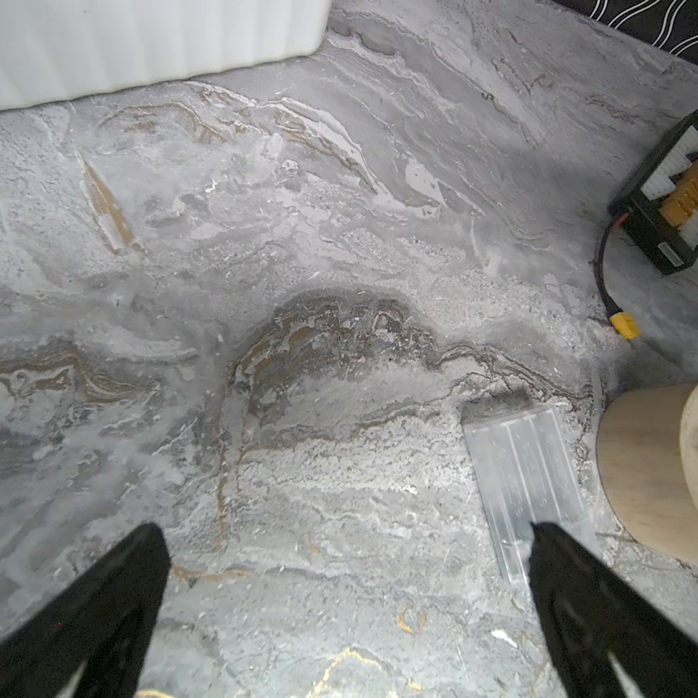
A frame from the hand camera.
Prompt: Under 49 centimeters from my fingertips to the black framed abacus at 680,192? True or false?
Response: true

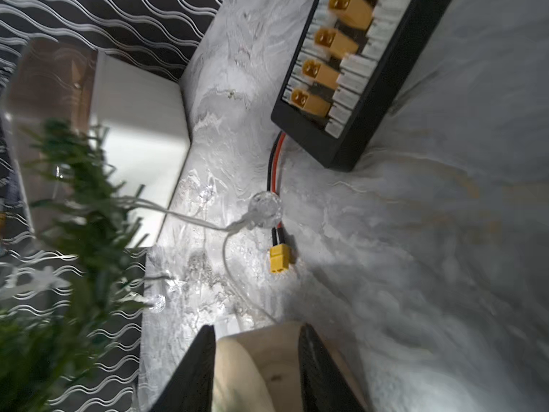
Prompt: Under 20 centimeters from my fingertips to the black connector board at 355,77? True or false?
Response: true

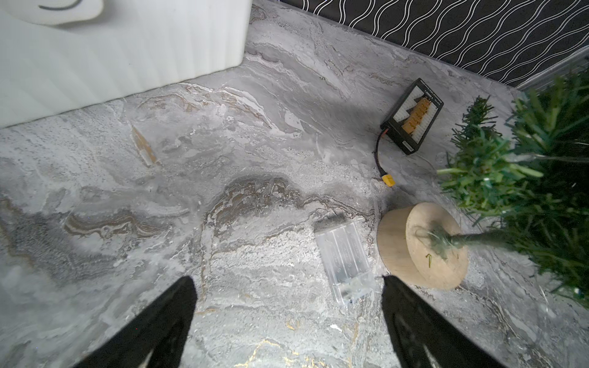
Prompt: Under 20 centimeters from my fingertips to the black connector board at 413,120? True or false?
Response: false

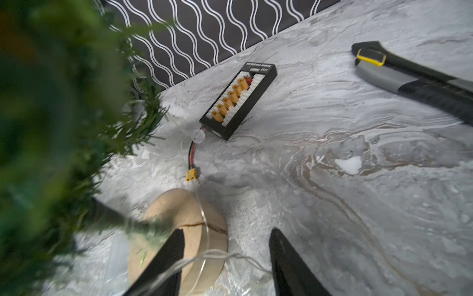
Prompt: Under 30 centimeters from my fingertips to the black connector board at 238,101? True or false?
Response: true

